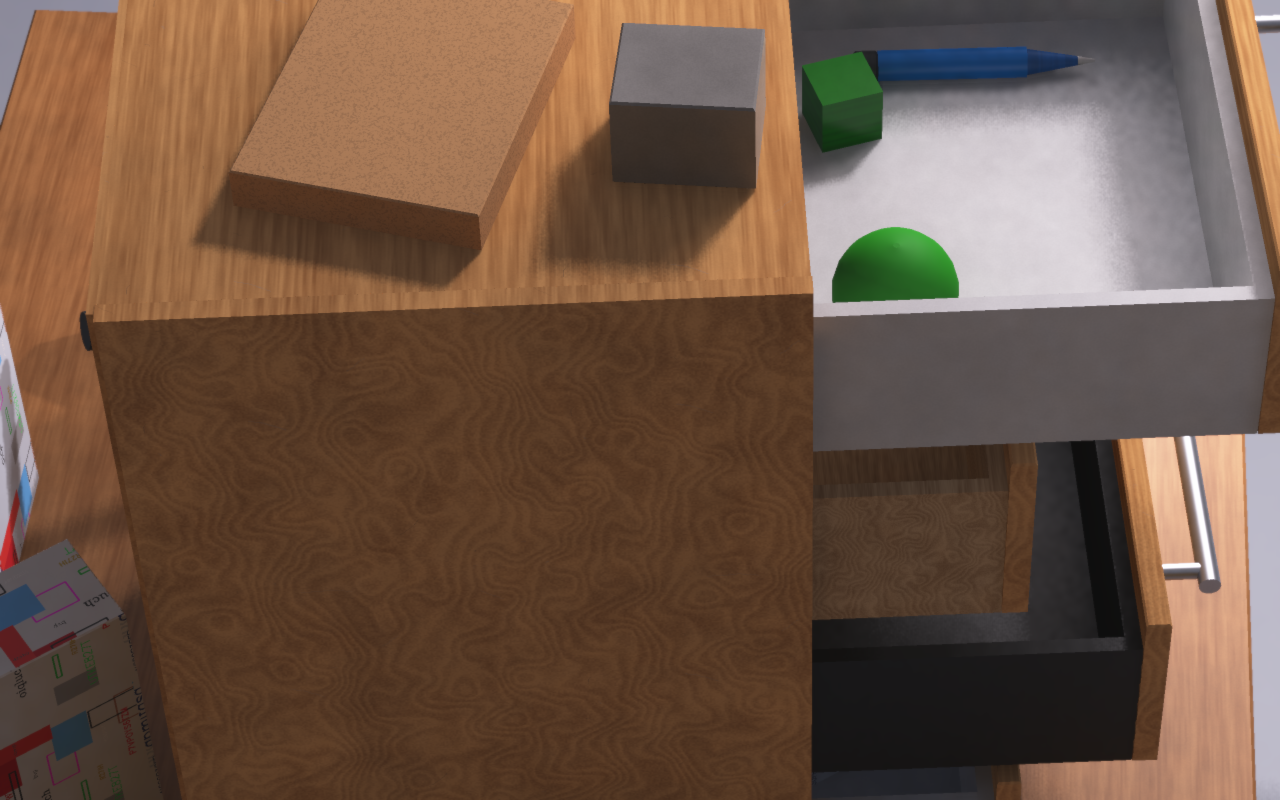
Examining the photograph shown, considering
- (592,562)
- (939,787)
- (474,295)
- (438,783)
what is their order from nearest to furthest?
(474,295)
(592,562)
(438,783)
(939,787)

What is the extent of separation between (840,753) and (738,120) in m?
0.378

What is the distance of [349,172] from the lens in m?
1.570

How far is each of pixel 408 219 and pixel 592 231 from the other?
78 mm

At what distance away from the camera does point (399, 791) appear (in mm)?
1781

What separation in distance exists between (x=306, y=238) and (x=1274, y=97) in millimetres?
2022

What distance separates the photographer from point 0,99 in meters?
3.500

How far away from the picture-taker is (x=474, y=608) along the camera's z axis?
5.523 feet

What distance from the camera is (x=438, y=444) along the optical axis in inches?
63.11

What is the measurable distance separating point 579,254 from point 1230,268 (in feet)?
0.973

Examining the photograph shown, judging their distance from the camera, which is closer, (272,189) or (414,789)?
(272,189)

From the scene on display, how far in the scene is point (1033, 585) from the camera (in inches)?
73.99

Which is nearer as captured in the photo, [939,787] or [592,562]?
[592,562]

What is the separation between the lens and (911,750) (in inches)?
70.71

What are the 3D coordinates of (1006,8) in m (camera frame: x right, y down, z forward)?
(0.179, -0.191, 1.817)

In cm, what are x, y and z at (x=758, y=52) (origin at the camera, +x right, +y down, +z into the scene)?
(5.0, -14.7, 157.6)

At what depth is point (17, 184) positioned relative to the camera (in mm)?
2292
